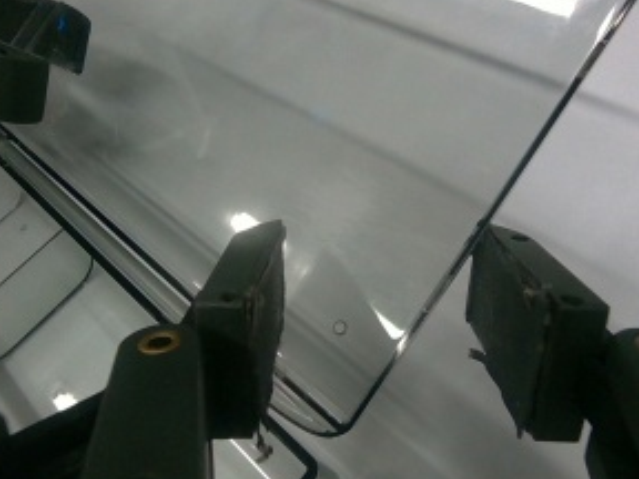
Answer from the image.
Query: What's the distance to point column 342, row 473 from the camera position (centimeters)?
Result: 13.1 centimeters
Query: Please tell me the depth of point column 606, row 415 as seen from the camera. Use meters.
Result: 0.063 meters
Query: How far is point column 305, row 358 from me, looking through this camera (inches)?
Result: 5.9 inches
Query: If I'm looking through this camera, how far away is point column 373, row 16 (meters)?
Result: 0.230 meters
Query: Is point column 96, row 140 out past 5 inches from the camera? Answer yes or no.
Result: Yes
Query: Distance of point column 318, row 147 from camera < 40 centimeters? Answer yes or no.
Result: Yes
